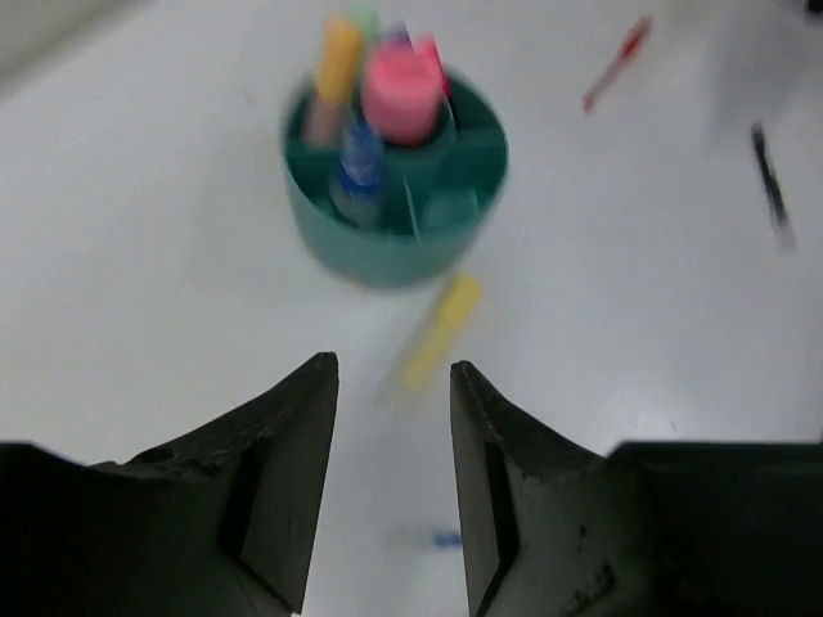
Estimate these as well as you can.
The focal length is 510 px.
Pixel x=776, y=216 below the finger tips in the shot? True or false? False
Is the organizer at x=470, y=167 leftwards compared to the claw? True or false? False
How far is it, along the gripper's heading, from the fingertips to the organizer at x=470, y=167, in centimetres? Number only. 23.9
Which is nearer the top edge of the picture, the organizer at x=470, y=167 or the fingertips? The organizer at x=470, y=167
